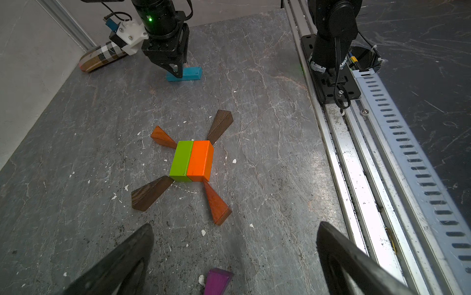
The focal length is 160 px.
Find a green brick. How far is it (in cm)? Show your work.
Position in the image: (179, 169)
Opposite edges: (180, 181), (182, 141)
Size in pixels = sqrt((182 - 180)**2 + (181 - 141)**2) = 40 px
True size ~ 6.5 cm
Depth = focal length * true size / size in pixels = 160 * 6.5 / 40 = 26.0 cm
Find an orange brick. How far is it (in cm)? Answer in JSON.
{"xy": [200, 165], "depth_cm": 26.3}
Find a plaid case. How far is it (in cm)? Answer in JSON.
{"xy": [105, 53], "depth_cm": 50.0}
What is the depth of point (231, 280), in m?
0.209
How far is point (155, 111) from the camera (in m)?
0.382
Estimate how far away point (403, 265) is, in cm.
18.9
